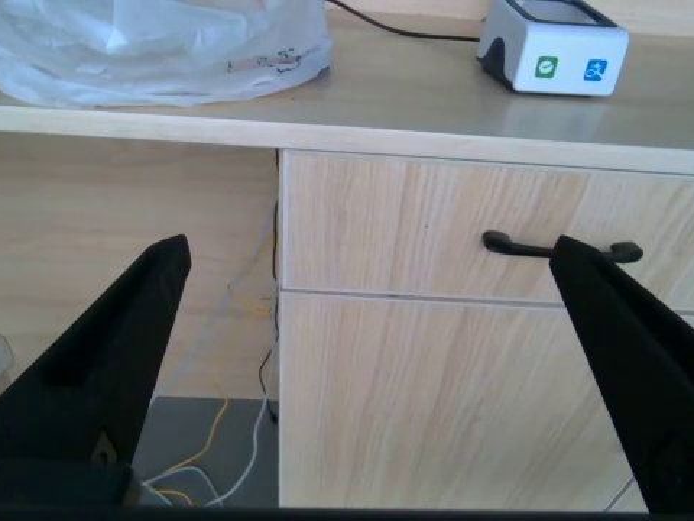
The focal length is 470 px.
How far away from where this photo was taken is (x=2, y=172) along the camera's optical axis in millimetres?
845

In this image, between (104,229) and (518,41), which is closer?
(518,41)

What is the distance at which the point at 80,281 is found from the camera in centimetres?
99.2

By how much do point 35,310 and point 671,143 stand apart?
1189 millimetres

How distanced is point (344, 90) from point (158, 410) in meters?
1.051

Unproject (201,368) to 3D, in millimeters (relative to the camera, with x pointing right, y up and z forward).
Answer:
(-360, -266, 1147)

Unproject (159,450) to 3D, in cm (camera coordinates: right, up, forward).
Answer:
(-44.5, -45.1, 109.4)

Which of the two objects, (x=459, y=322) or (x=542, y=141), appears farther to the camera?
(x=459, y=322)

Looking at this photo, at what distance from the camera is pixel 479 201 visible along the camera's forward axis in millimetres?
350

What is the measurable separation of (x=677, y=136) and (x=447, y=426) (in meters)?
0.363

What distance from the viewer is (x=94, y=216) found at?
897 mm

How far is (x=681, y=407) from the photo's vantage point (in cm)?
8.1

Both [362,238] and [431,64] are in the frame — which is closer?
[362,238]

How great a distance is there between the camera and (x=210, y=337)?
42.70 inches

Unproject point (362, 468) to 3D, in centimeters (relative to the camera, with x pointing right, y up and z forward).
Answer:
(1.8, -25.6, 57.6)

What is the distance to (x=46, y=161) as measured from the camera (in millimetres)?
831

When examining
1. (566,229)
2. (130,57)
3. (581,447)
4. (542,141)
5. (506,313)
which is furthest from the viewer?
(581,447)

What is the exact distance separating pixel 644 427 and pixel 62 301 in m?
1.164

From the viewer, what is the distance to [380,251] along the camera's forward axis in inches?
14.97

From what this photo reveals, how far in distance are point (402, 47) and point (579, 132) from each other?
0.706ft

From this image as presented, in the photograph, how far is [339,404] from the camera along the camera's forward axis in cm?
50.8

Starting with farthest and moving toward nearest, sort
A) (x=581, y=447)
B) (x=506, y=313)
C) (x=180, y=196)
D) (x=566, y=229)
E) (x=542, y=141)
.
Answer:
(x=180, y=196) → (x=581, y=447) → (x=506, y=313) → (x=566, y=229) → (x=542, y=141)

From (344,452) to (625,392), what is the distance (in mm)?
506
